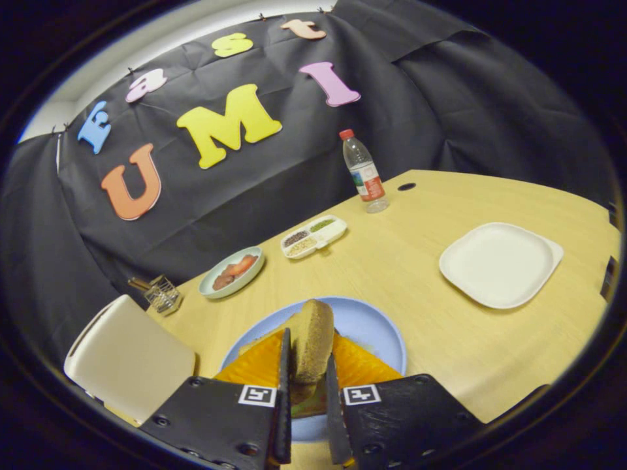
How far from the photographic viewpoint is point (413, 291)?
0.227 m

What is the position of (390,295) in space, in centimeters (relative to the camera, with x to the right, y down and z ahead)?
(9.7, 8.6, 24.0)

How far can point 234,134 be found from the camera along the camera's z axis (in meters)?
0.685

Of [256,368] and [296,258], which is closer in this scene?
[256,368]

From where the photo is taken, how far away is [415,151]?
0.813 meters

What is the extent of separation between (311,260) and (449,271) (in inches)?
10.77

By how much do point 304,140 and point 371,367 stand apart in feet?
2.708

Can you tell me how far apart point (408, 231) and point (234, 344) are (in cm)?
35.4

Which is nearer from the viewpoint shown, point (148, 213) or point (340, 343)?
point (340, 343)

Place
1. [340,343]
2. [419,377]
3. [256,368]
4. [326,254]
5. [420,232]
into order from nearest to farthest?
[419,377] < [256,368] < [340,343] < [420,232] < [326,254]

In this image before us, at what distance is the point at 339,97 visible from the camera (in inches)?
27.23

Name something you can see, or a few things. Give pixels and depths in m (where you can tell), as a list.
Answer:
- white square tray [498,262]
- small wire rack [162,294]
- round blue plate [374,326]: 0.189 m
- water bottle [364,173]
- white toaster [129,358]

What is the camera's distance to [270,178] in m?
0.758

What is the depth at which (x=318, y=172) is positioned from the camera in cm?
79.0

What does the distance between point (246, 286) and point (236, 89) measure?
0.863m

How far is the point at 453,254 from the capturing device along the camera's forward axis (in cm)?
23.3

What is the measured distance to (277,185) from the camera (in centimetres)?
77.2

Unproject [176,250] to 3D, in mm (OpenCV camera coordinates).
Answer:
(-570, 70, 735)
